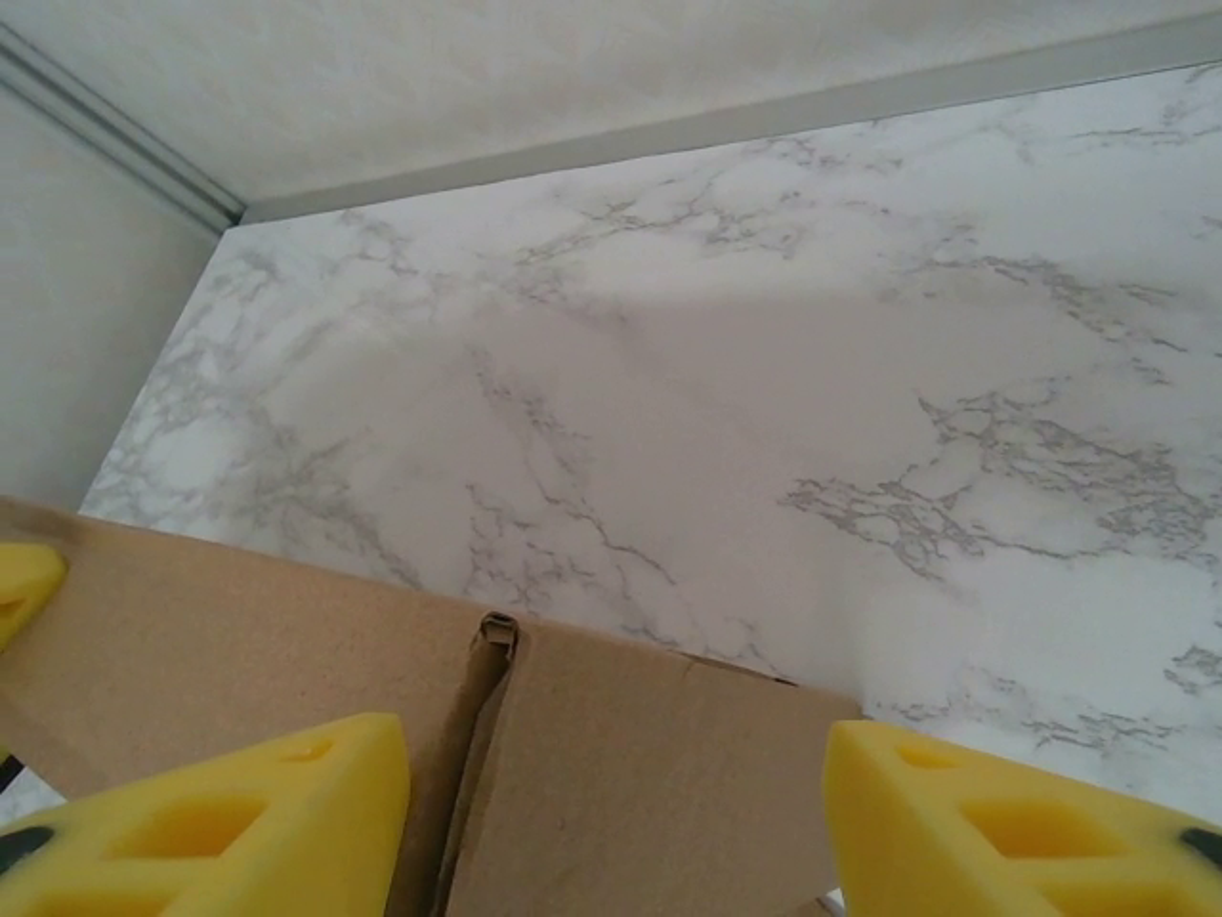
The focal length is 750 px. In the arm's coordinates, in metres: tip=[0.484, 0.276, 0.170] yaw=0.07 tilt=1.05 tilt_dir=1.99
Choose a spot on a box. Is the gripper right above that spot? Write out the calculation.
Box: pixel (575, 721)
Going straight down, the gripper lands at: (896, 832)
Offset right in the image ≈ -0.015 m
Offset up in the image ≈ 0.008 m
Image right, in the arm's axes = (cos(yaw), sin(yaw)) = (cos(0.07), sin(0.07)) = (0.998, 0.070)
Image up, in the arm's axes = (-sin(yaw), cos(yaw)) = (-0.070, 0.998)
Move = offset right × image right + offset up × image up = -0.015 × (0.998, 0.070) + 0.008 × (-0.070, 0.998) = (-0.016, 0.007) m
Target = tip + move = (0.484, 0.276) + (-0.016, 0.007) = (0.468, 0.283) m
Distance to move = √((-0.016)² + 0.007²) = 0.017 m
Lined up (within 0.02 m)? 0.017 < 0.02, so yes
